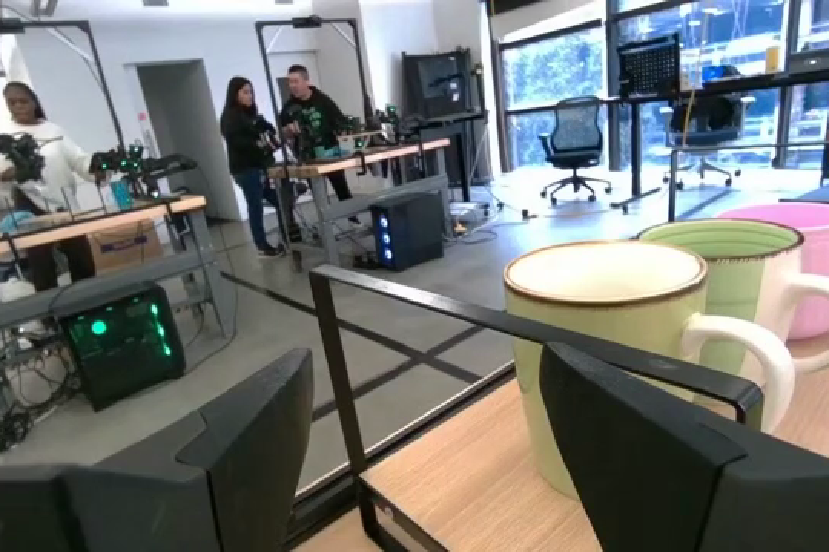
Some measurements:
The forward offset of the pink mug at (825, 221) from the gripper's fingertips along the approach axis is 26.9 cm.
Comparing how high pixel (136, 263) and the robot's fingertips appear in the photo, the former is higher.
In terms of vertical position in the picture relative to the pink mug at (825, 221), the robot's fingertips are further down.
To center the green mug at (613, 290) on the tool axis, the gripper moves 9.9 cm right and 2.8 cm down.
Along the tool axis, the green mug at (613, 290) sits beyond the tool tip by 11.9 cm.
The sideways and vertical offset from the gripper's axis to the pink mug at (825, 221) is 32.6 cm right and 2.9 cm down.
